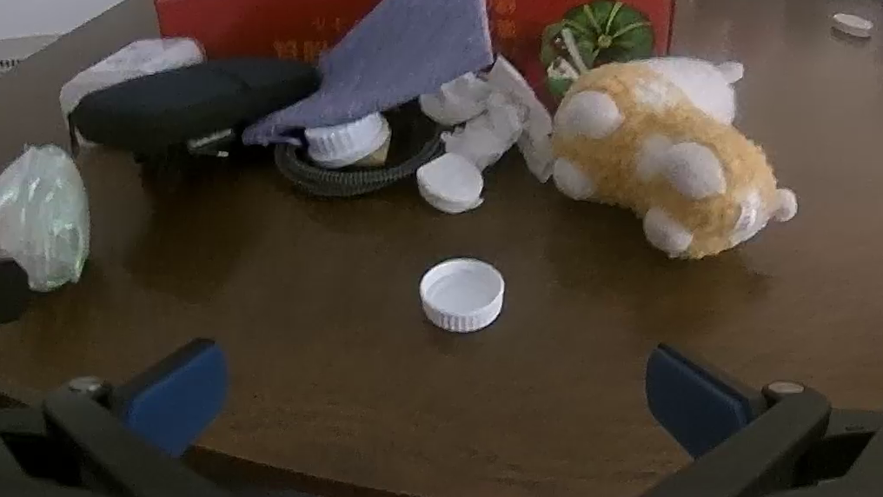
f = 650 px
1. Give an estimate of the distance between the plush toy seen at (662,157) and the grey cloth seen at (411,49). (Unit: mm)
139mm
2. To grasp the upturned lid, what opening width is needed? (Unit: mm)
31mm
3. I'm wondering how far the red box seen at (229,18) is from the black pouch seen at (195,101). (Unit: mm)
124mm
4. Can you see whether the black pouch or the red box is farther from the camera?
the red box
